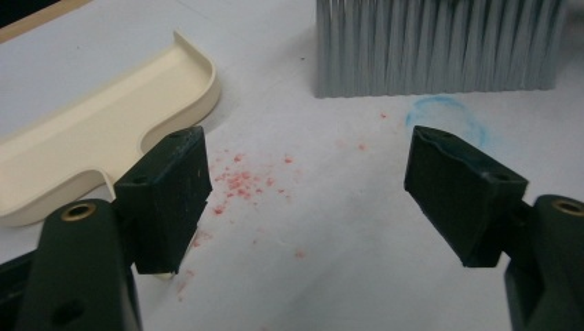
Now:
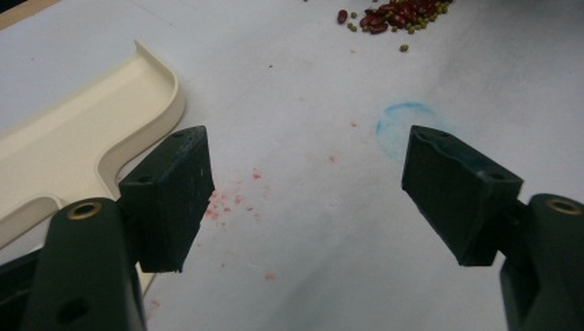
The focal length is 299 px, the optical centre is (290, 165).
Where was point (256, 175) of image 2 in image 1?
[288, 160]
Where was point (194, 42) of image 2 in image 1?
[229, 34]
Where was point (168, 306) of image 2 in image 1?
[202, 276]
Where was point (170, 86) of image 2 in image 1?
[206, 74]
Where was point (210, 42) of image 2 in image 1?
[244, 34]
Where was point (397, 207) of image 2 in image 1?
hidden
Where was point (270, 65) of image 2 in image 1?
[302, 57]
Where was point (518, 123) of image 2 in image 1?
[552, 119]
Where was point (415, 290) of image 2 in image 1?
[441, 274]
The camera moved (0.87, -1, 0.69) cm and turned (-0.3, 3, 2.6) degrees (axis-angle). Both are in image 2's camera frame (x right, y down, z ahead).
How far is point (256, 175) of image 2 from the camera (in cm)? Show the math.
In image 1: (288, 160)
Lens distortion: small
With the camera's turn undone = (288, 160) rotated by (0.3, -3, -2.6) degrees = (272, 159)
Disparity in x = 272 - 256 = 16 px
Pixels from centre = 272 - 290 = -18 px
Depth = (focal length * move right - pixels from centre * move ahead) / disparity = (299 * 0.87 - (-18) * 0.69) / 16 = (260.13 - (-12.42)) / 16 = 272.55 / 16 = 17.0 cm
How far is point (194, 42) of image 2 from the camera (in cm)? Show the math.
In image 1: (229, 34)
Lens distortion: small
With the camera's turn undone = (229, 34) rotated by (0.3, -3, -2.6) degrees = (206, 34)
Disparity in x = 206 - 194 = 12 px
Pixels from centre = 206 - 290 = -84 px
Depth = (focal length * move right - pixels from centre * move ahead) / disparity = (299 * 0.87 - (-84) * 0.69) / 12 = (260.13 - (-57.96)) / 12 = 318.09 / 12 = 26.5 cm
